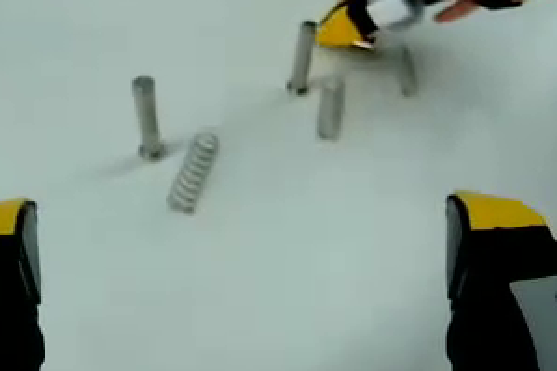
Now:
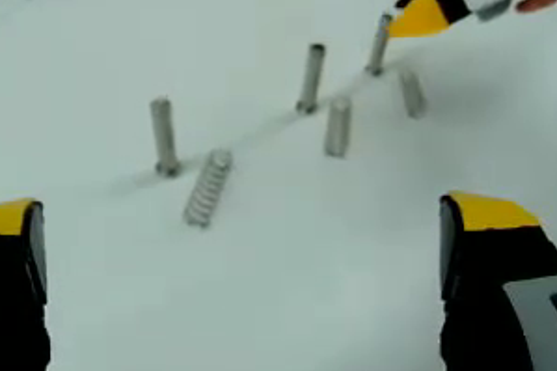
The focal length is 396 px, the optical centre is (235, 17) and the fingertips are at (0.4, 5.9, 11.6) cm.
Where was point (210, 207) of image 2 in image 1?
[195, 191]
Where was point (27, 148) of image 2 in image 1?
[10, 133]
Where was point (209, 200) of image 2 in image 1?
[195, 184]
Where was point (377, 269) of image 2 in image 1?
[371, 258]
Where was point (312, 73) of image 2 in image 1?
[303, 52]
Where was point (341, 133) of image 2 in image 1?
[334, 115]
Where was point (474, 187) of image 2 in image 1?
[476, 181]
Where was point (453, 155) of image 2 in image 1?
[448, 140]
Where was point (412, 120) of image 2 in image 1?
[406, 101]
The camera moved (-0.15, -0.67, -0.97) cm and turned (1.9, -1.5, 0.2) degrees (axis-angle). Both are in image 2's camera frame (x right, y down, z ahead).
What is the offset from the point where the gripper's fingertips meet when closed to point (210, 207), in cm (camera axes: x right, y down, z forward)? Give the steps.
Same point in image 1: (195, 191)
Lens distortion: too large to triangulate
Depth ~ 21.7 cm
Right of the camera ~ -1.5 cm
Down from the camera ~ 11.4 cm
From the fingertips = (right, down, depth) - fingertips = (-1.5, 11.4, 21.7) - (0.4, 5.9, 11.6) = (-1.9, 5.5, 10.1) cm
If I closed now, would that point be between the fingertips? no
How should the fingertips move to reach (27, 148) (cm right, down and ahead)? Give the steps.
Same point in image 1: (10, 133)
Lens distortion: too large to triangulate
Depth ~ 24.6 cm
Right of the camera ~ -15.1 cm
Down from the camera ~ 9.5 cm
From the fingertips = (right, down, depth) - fingertips = (-15.1, 9.5, 24.6) - (0.4, 5.9, 11.6) = (-15.5, 3.6, 13.0) cm
If I closed now, would that point be between the fingertips? no
